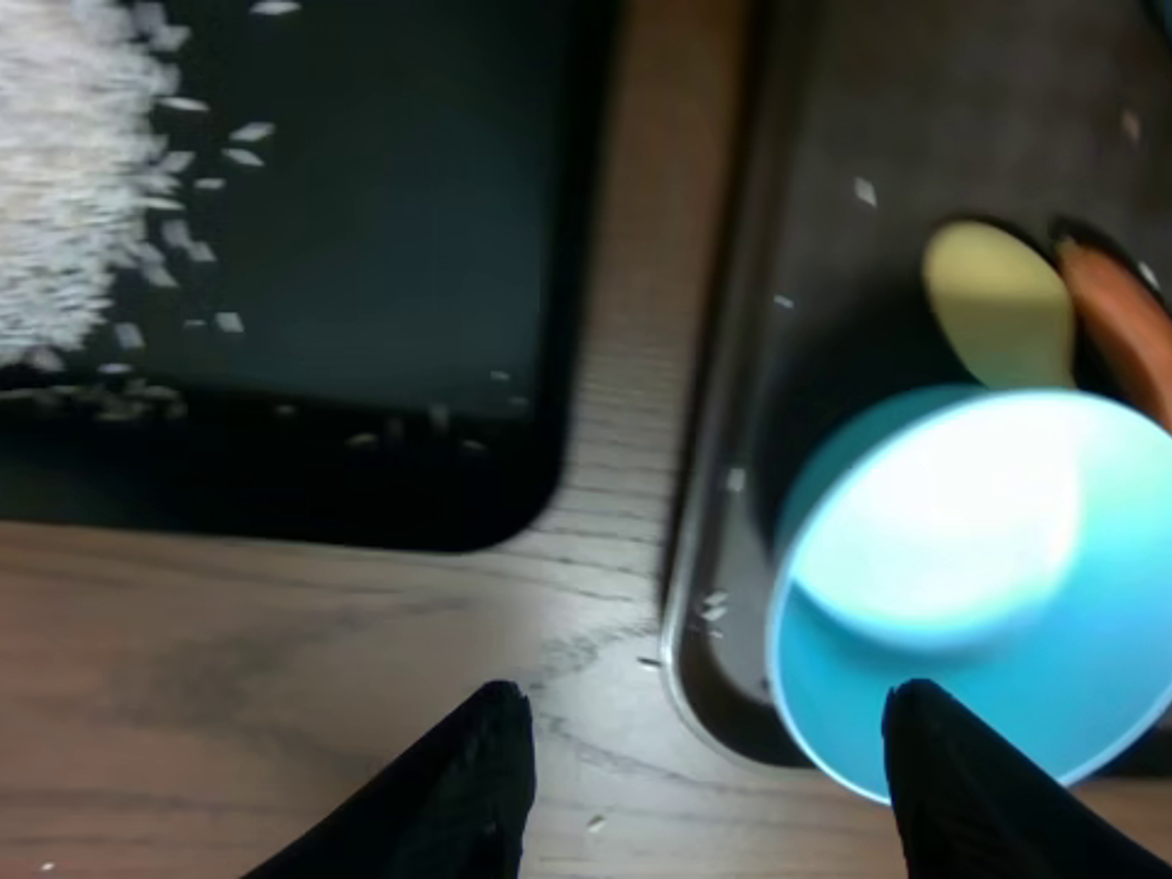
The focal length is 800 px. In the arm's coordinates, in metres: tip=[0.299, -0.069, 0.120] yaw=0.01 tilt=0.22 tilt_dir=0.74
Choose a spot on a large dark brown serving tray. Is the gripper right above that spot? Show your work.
Large dark brown serving tray: at (1014, 108)
Spot straight below the gripper: (621, 421)
Gap right in the image ≈ 0.102 m
Gap up in the image ≈ 0.082 m
Image right, in the arm's axes = (cos(yaw), sin(yaw)) = (cos(0.01), sin(0.01)) = (1.000, 0.010)
Image up, in the arm's axes = (-sin(yaw), cos(yaw)) = (-0.010, 1.000)
Move = gap right · image right + gap up · image up = 0.102 · (1.000, 0.010) + 0.082 · (-0.010, 1.000) = (0.101, 0.083) m
Target = tip + move = (0.299, -0.069) + (0.101, 0.083) = (0.400, 0.014) m
Length of the move = √(0.101² + 0.083²) = 0.131 m
Lined up (within 0.02 m)? 0.131 ≥ 0.02, so no
